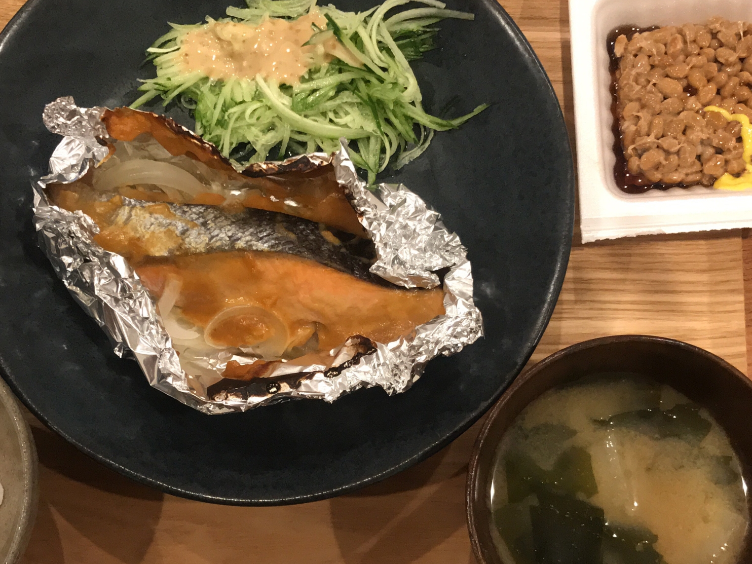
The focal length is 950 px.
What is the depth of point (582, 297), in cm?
37.0
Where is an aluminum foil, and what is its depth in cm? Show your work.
Pixel: (346, 364)
Endpoints: (39, 236), (480, 327)
Apparent span = sqrt((480 - 39)^2 + (327 - 236)^2) = 450 px
True span: about 15.7 cm
Depth = focal length * true span / apparent span = 950 * 15.7 / 450 = 33.1 cm
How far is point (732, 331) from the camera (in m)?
0.369
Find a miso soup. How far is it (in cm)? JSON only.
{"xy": [618, 505], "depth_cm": 32.7}
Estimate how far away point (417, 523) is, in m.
0.360
